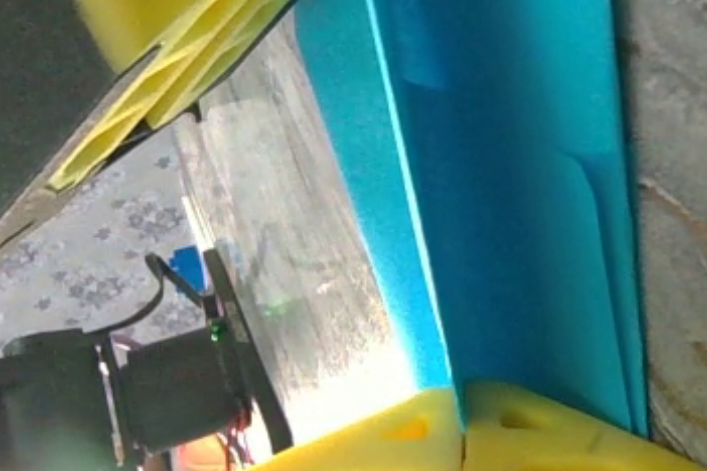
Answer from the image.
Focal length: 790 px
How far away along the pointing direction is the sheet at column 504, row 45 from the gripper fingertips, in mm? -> Something like 7 mm.
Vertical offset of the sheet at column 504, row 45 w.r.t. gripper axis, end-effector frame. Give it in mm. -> I'd say 45 mm up.
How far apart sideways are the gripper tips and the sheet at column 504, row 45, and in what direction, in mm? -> 4 mm to the right, approximately.
